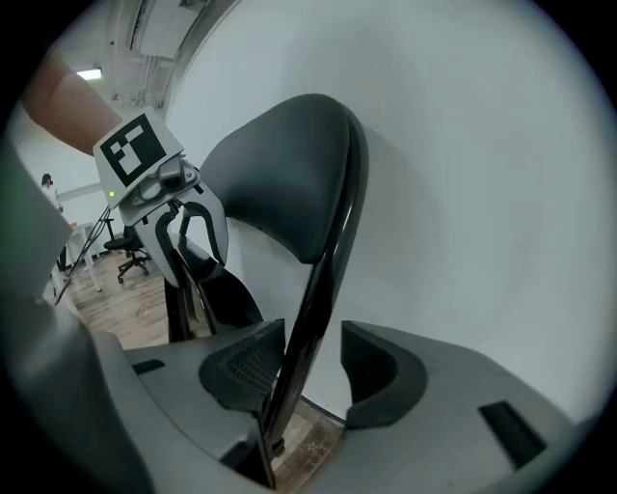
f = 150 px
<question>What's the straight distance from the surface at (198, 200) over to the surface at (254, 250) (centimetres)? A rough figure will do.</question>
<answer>16cm or so.</answer>
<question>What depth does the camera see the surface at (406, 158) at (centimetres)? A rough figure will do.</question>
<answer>Estimated at 15cm.</answer>
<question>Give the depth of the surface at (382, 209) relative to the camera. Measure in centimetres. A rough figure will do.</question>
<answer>17cm or so.</answer>
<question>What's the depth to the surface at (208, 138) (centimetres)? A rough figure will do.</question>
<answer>Close to 34cm.</answer>
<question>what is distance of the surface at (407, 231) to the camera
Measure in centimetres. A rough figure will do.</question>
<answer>16cm, roughly.</answer>
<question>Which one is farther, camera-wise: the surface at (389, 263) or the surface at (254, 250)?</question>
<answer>The farther one is the surface at (254, 250).</answer>
